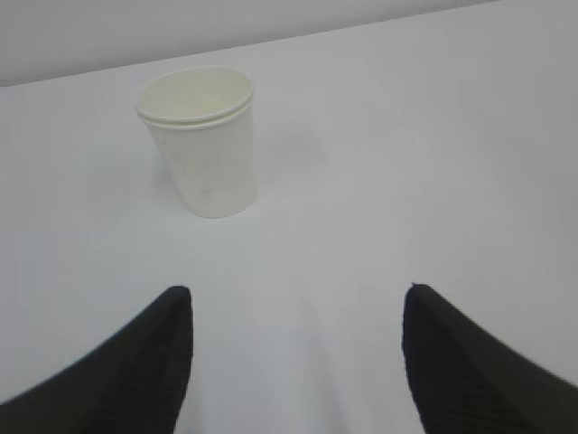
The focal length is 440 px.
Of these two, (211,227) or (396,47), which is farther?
(396,47)

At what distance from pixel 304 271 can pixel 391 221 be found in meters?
0.070

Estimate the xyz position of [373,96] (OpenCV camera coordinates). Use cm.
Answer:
(8.0, -10.1, 42.3)

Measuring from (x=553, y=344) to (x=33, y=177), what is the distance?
0.387 metres

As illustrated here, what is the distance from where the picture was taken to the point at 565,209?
0.291 metres

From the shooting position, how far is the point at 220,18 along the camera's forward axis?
537 mm

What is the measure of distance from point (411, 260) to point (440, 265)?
0.017m

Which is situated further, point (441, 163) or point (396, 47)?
point (396, 47)

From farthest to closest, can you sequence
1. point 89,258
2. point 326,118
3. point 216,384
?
point 326,118
point 89,258
point 216,384

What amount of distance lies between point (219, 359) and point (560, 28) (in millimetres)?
503

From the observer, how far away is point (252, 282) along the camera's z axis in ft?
0.890

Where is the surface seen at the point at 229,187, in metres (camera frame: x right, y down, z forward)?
(-0.040, -0.010, 0.302)

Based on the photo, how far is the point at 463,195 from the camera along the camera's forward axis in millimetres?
310

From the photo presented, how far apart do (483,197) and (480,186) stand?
0.039ft

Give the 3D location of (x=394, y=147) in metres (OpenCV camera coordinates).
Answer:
(0.085, -0.044, 0.360)

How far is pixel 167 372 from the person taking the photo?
92 millimetres

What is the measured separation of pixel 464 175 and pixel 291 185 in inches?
5.00

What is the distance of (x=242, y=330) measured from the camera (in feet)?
0.808

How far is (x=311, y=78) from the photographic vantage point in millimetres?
464

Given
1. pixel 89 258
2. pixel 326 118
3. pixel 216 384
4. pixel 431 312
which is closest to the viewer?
pixel 431 312

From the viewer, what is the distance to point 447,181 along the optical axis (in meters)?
0.323

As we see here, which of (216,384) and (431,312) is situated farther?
(216,384)

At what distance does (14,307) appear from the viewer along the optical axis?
0.896 feet
